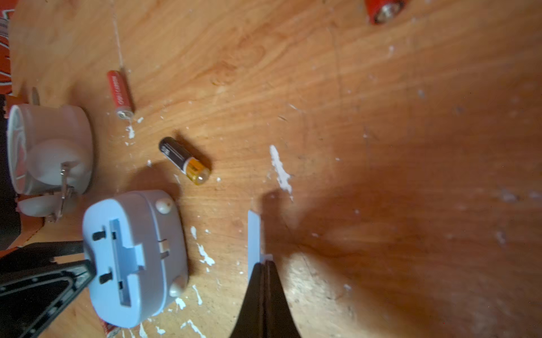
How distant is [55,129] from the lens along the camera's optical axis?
0.711 feet

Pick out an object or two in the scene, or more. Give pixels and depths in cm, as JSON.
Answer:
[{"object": "black-and-gold battery", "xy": [184, 160], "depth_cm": 13.6}, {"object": "small blue battery cover", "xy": [253, 233], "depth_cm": 11.4}]

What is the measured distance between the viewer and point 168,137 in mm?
153

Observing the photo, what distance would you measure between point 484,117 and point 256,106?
0.102 metres

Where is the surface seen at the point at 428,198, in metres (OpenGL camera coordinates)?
(0.068, -0.013, -0.079)

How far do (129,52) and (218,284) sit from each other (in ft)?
0.741

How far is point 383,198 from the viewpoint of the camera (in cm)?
8.7

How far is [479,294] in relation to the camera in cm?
7.2

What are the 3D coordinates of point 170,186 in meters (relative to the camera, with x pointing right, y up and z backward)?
(-0.083, -0.017, -0.167)

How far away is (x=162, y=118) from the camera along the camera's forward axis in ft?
0.558

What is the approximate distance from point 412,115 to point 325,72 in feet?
0.145

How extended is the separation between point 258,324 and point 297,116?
0.089 m

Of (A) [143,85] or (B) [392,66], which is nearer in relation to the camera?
(B) [392,66]

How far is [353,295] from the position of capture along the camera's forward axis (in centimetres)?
9.5

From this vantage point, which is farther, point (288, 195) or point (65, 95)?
point (65, 95)

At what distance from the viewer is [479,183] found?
7.1 centimetres

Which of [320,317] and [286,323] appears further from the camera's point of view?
[320,317]

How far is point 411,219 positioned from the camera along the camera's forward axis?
82 mm
